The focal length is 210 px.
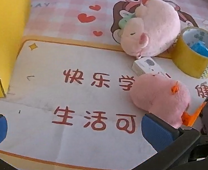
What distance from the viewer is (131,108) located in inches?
10.44

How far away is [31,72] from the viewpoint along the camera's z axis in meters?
0.279

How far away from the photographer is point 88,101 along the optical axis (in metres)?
0.262

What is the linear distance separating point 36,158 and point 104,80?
0.454ft

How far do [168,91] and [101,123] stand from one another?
0.279 feet

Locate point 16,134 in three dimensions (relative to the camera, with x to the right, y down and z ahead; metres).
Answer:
(-0.096, 0.058, 0.217)

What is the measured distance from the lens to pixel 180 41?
311mm

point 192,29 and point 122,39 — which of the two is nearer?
point 122,39

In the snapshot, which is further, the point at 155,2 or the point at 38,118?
the point at 155,2

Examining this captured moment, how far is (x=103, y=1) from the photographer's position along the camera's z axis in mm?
437

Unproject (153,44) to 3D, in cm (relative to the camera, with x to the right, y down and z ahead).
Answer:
(7.2, -5.6, 29.3)

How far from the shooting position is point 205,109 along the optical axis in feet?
0.833

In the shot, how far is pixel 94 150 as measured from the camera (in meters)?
0.223

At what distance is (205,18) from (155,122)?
1.466 feet

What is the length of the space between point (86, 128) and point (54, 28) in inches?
7.83

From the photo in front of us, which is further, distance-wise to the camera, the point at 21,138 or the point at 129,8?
the point at 129,8

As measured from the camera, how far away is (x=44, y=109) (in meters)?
0.245

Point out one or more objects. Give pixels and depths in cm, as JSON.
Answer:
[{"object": "big pink plush pig", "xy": [151, 25], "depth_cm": 29.2}]
